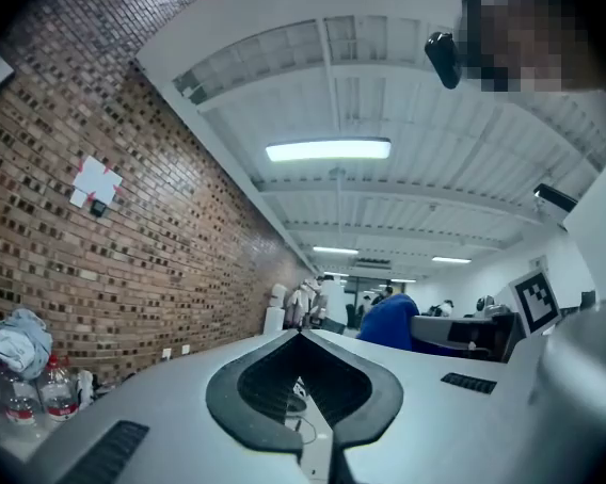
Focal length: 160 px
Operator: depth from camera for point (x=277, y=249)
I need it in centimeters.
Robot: 350.6 cm
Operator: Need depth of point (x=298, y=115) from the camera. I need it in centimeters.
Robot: 147.2 cm
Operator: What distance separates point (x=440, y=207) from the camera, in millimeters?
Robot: 2391 mm
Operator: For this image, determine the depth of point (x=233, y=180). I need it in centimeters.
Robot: 195.6 cm
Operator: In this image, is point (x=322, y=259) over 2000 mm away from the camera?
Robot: yes
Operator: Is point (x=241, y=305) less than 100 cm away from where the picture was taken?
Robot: no
